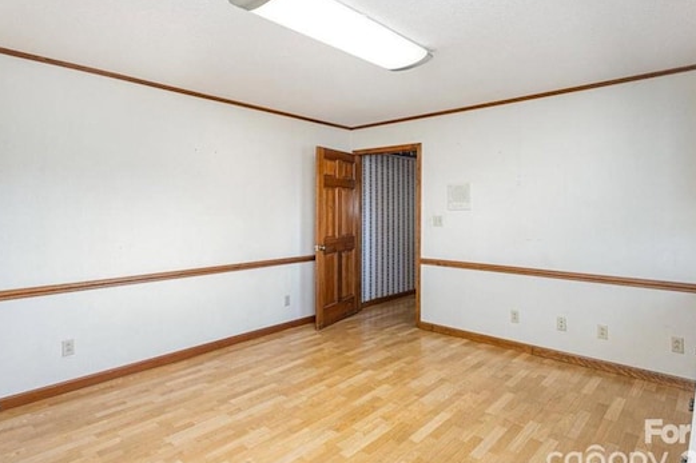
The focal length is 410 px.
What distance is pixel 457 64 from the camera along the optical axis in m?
2.90

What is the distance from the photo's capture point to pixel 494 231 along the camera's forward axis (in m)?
4.01

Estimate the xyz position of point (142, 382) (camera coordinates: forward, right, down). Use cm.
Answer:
(329, -159, 117)

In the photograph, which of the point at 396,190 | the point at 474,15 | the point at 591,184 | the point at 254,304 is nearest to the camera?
the point at 474,15

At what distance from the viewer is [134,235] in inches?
134

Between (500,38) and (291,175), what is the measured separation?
2.75 m

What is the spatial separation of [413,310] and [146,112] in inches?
152

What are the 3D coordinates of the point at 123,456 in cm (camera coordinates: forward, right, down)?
(231, -121, 122)

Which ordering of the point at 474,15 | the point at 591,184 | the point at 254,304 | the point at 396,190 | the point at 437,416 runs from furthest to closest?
the point at 396,190, the point at 254,304, the point at 591,184, the point at 437,416, the point at 474,15

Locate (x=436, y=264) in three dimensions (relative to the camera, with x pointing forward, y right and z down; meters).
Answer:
(4.49, 0.96, 0.36)

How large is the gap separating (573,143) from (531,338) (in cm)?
179

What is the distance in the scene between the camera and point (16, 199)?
2832 millimetres

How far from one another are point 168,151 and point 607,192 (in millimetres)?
3704

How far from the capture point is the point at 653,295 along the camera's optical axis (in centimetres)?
314

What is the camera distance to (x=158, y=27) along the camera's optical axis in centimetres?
237

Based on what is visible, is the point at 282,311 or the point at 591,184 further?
the point at 282,311

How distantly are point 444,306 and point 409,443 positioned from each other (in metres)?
2.17

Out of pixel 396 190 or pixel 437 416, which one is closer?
pixel 437 416

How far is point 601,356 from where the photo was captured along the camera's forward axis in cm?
341

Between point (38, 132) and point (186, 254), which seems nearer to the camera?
point (38, 132)

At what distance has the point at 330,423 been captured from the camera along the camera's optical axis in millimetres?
2629

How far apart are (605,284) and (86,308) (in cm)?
409

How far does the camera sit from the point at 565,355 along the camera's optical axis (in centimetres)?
359
